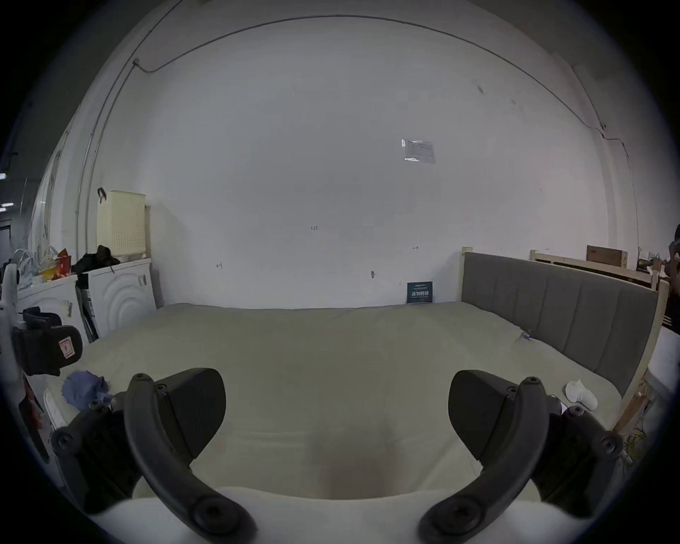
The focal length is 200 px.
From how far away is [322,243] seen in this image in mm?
1159

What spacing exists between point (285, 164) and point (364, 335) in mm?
1050

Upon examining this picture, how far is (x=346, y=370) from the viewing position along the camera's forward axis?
553mm

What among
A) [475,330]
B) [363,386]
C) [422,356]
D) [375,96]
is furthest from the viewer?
[375,96]

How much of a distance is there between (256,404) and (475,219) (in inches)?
60.34

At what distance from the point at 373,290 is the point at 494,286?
69.2cm

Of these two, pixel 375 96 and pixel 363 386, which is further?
pixel 375 96

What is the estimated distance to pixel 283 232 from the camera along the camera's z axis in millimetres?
1143

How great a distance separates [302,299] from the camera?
1202 mm

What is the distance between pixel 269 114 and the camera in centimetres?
101.5

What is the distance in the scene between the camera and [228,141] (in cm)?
103.5

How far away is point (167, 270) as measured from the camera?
3.779ft

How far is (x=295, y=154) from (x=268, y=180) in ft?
0.75

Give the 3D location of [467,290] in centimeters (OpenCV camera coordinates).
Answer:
(76.5, 10.8, 105.2)

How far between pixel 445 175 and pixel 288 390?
1.41 meters

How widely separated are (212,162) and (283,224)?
71.4 centimetres

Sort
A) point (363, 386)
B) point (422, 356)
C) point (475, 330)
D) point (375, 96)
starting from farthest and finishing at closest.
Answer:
point (375, 96) > point (475, 330) > point (422, 356) > point (363, 386)

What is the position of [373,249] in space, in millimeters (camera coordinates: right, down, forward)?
(196, -137, 1173)

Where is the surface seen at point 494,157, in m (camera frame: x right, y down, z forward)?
(1.185, -0.884, 1.081)

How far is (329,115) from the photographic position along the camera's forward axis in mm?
1034

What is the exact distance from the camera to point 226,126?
1.01 meters

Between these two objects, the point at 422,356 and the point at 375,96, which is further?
the point at 375,96
